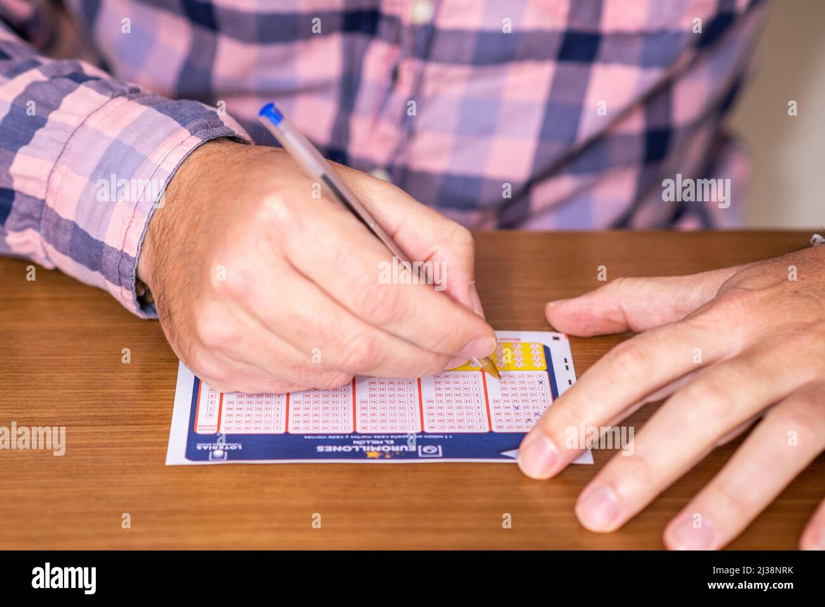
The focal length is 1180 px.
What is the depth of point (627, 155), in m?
0.677
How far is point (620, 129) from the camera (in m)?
0.671
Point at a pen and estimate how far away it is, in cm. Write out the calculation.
Pixel: (335, 187)
Edge pixels: (266, 106), (498, 378)
Size in pixels = √((498 − 266)² + (378 − 106)²) = 358 px
Actual size ≈ 13.4 cm
Distance from the camera = focal length × actual size / size in pixels = 1180 × 13.4 / 358 = 44.2 cm
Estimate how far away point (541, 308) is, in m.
0.545
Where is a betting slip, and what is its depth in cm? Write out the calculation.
Pixel: (380, 414)
Edge pixels: (169, 437), (575, 381)
Size in pixels = √((575 − 169)² + (437 − 381)²) = 410 px
Actual size ≈ 16.6 cm
Distance from the camera = focal length × actual size / size in pixels = 1180 × 16.6 / 410 = 47.8 cm
